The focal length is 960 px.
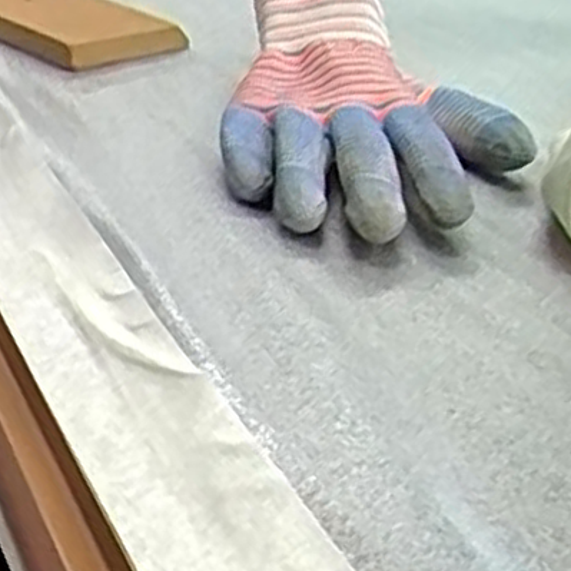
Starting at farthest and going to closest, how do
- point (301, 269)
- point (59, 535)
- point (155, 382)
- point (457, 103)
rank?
point (457, 103)
point (301, 269)
point (155, 382)
point (59, 535)

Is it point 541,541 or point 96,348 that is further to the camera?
point 96,348

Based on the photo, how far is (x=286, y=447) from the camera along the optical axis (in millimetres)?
221

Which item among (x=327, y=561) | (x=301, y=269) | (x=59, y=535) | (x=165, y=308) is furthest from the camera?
(x=301, y=269)

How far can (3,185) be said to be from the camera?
33.9 cm

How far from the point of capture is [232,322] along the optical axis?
0.886ft

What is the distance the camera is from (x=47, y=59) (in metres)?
0.467

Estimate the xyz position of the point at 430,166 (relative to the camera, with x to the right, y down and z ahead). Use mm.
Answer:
(50, -41, 345)

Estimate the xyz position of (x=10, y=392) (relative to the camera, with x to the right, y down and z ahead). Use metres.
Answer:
(-0.076, 0.030, 0.258)

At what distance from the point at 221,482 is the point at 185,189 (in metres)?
0.165

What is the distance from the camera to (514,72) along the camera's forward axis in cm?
54.9

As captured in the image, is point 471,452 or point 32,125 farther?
point 32,125

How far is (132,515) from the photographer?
0.675 ft

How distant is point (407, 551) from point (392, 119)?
216mm

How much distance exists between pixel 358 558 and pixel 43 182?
0.639 feet

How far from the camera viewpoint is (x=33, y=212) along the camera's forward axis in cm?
32.0

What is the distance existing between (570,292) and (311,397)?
0.118 meters

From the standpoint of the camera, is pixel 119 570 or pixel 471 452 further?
pixel 471 452

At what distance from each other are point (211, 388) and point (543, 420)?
0.089 m

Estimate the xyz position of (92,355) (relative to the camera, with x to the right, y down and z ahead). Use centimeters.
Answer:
(-5.3, 1.9, 25.6)

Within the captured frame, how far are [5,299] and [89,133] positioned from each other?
0.132 m

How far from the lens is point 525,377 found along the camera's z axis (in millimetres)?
276

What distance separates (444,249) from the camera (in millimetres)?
340
